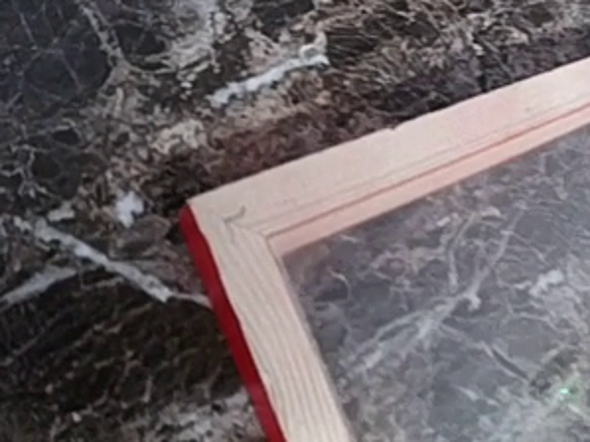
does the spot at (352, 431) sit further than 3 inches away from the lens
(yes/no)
yes

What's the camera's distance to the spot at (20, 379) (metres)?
about 0.159 metres

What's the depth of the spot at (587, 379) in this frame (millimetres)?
about 212 millimetres

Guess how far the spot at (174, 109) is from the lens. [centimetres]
about 19.1 centimetres

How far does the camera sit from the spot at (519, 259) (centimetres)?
about 21.5 centimetres

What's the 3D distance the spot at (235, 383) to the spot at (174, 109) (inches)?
about 3.1 inches

